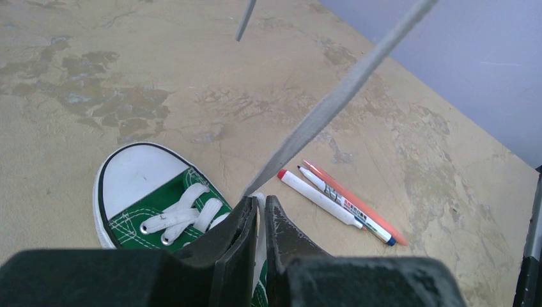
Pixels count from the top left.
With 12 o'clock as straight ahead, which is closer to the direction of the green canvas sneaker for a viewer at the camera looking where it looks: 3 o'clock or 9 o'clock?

9 o'clock.

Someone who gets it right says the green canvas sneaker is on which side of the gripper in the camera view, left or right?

Left.

